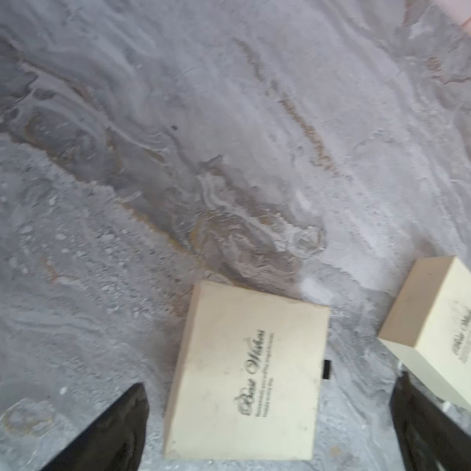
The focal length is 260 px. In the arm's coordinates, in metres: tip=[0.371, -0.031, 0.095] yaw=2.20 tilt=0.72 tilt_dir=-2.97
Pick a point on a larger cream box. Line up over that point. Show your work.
Larger cream box: at (246, 385)
Spot straight below the gripper: (238, 360)
Offset right in the image: about 0.004 m
Offset up in the image: about -0.012 m
Image right, in the arm's axes = (cos(yaw), sin(yaw)) = (cos(2.20), sin(2.20)) = (-0.589, 0.808)
Image up, in the arm's axes = (-sin(yaw), cos(yaw)) = (-0.808, -0.589)
Move = offset right * image right + offset up * image up = 0.004 * (-0.589, 0.808) + (-0.012) * (-0.808, -0.589) = (0.007, 0.010) m
New position = tip + move = (0.371, -0.031) + (0.007, 0.010) = (0.378, -0.021) m
Length of the move = sqrt(0.007^2 + 0.010^2) = 0.012 m
Lined up already (within 0.02 m)? 0.012 < 0.02, so yes
